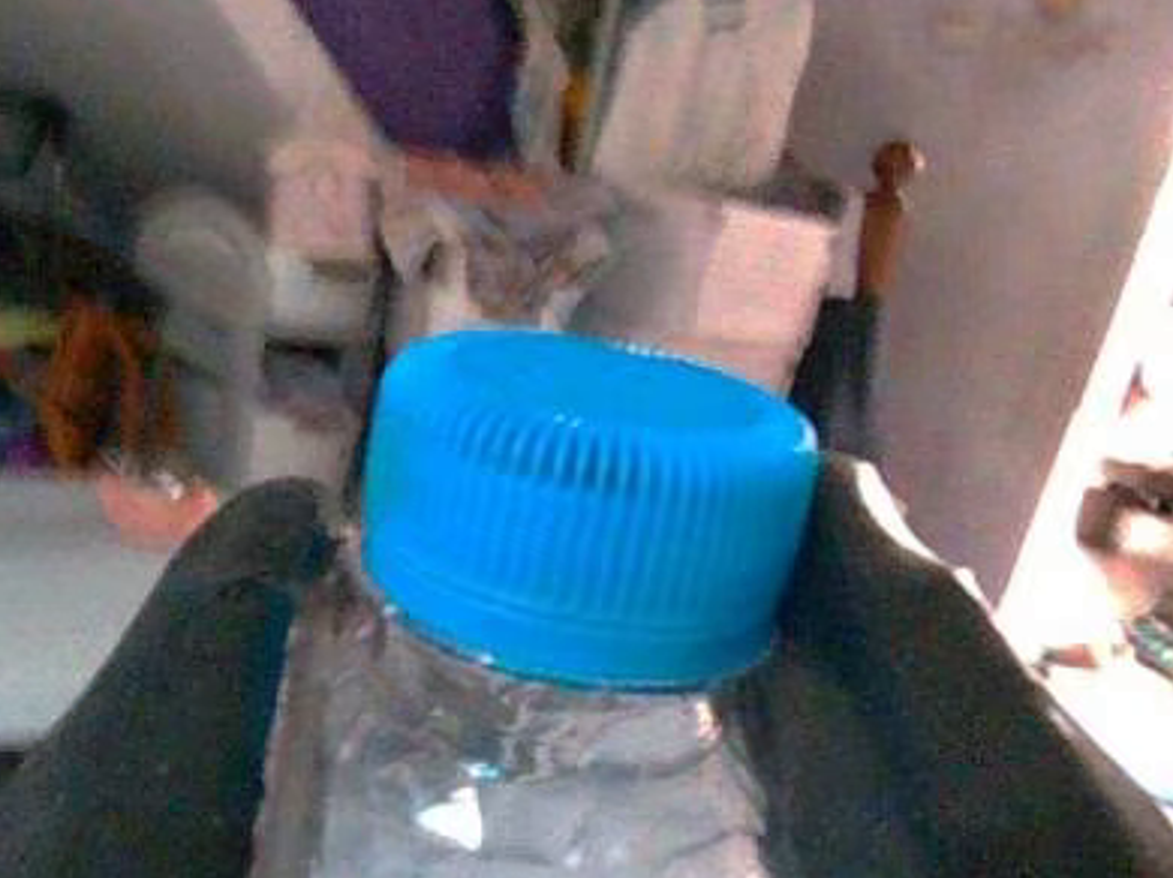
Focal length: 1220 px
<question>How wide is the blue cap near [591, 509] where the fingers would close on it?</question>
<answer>0.029 m.</answer>
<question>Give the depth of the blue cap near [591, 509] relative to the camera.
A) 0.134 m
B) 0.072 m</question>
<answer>B)</answer>
